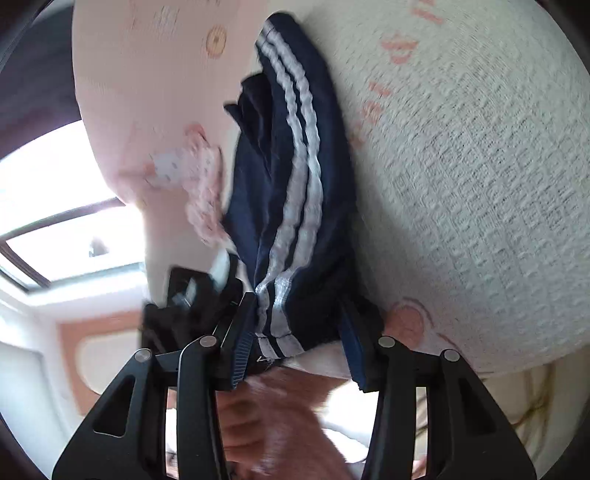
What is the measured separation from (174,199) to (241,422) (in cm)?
69.2

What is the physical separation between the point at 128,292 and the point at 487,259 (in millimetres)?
1847

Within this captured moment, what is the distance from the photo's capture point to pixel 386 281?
0.15 m

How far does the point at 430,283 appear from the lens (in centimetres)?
11.9

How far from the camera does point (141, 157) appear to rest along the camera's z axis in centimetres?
50.1

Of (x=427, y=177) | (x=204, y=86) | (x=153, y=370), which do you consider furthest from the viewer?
(x=204, y=86)

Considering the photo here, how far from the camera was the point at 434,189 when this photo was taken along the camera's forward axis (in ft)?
0.35

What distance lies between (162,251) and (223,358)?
636 mm

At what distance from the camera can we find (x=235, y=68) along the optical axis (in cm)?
31.5

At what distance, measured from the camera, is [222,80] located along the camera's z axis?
35.8 cm

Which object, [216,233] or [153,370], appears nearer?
[153,370]

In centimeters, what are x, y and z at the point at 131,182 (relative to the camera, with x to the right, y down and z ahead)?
(-50.5, -20.1, 56.1)

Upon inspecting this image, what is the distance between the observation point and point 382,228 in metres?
0.14

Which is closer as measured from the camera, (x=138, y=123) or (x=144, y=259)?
(x=138, y=123)

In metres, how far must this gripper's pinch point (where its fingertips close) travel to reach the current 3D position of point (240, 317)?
0.04

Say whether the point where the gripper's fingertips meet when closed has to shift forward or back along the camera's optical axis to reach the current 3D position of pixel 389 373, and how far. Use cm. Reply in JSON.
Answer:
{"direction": "back", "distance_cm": 7.0}

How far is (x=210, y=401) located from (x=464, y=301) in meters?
0.13

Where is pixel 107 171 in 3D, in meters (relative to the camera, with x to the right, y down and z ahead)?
(-0.570, -0.231, 0.496)

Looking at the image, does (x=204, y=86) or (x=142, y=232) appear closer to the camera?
(x=204, y=86)

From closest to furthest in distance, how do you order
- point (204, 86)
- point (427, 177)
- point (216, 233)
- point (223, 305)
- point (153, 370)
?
point (153, 370) < point (427, 177) < point (223, 305) < point (204, 86) < point (216, 233)

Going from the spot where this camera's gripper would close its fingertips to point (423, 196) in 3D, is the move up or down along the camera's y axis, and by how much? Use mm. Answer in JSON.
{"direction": "up", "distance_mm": 65}

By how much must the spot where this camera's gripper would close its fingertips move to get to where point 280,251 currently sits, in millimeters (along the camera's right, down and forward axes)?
(-8, -33, 6)

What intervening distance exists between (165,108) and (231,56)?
0.712 feet

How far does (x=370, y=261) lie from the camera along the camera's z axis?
161 millimetres

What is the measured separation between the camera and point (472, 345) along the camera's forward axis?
9.3 centimetres

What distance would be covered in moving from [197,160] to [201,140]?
0.192 feet

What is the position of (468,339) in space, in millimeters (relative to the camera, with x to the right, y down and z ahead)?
(104, 55, 96)
